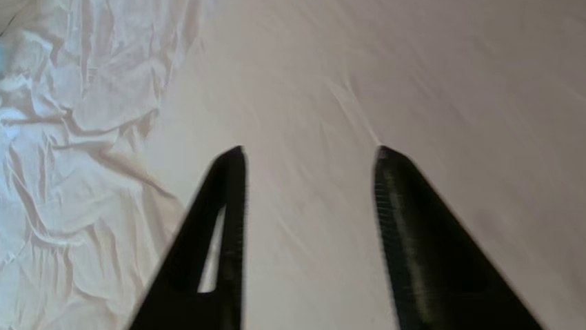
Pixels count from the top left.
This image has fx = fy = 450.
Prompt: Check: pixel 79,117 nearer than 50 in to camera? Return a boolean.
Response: True

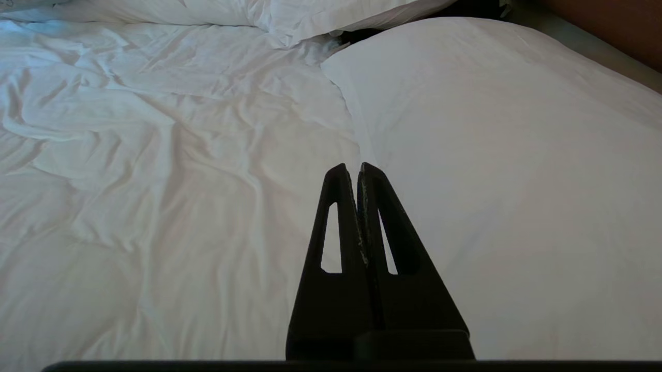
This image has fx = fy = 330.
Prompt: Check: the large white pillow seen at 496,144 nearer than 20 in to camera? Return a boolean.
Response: True

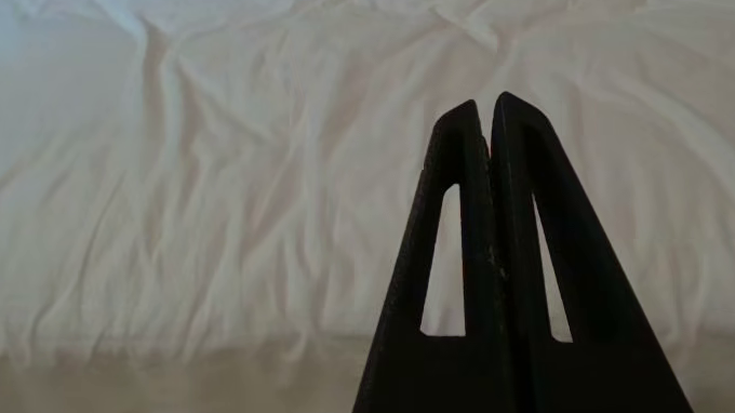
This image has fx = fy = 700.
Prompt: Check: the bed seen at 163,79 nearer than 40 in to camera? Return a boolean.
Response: True

